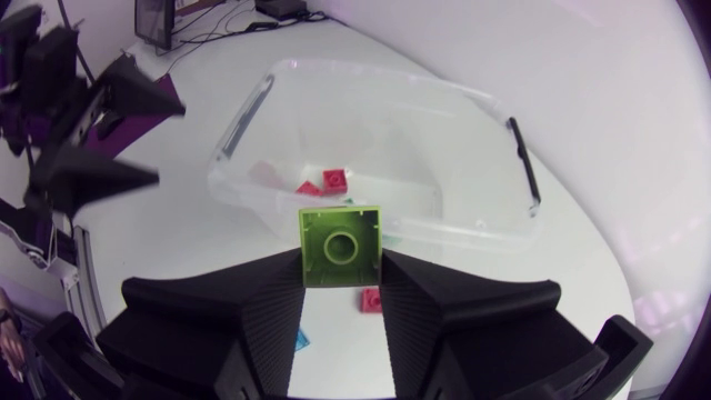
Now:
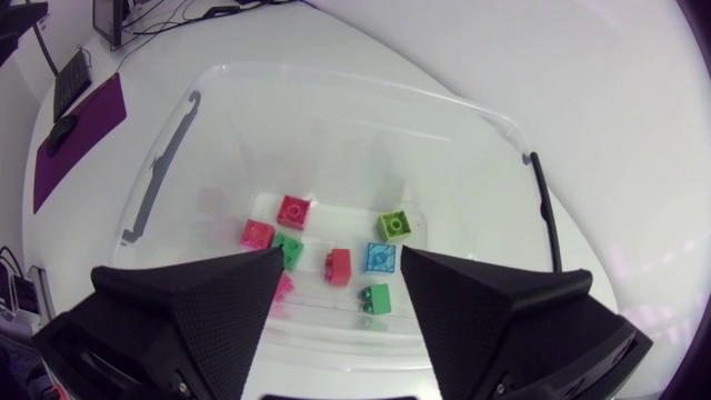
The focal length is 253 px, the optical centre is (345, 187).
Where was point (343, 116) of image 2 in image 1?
[375, 99]
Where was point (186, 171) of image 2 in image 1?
[262, 130]
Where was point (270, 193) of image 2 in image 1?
[315, 166]
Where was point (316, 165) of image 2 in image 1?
[353, 139]
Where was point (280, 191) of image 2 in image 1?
[324, 164]
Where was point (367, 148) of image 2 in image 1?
[391, 125]
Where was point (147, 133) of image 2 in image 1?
[203, 122]
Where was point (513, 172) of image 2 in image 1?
[499, 136]
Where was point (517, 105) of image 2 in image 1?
[519, 102]
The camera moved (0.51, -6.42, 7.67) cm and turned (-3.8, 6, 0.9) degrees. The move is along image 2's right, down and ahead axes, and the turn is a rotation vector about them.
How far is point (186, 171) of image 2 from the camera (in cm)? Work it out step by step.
In image 1: (262, 130)
Lens distortion: too large to triangulate
Estimated depth ~ 16.5 cm
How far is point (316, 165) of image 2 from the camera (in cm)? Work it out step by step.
In image 1: (353, 139)
Lens distortion: small
Corrected for the turn = (353, 139) rotated by (3.8, -6, -0.9) degrees = (325, 121)
Parallax in y = 121 - 165 = -44 px
Pixels from centre = 121 - 187 = -66 px
Depth = (focal length * move down - pixels from centre * move ahead) / parallax = (253 * (-6.42) - (-66) * 7.67) / (-44) = (-1624.26 - (-506.22)) / (-44) = -1118.04 / (-44) = 25.4 cm
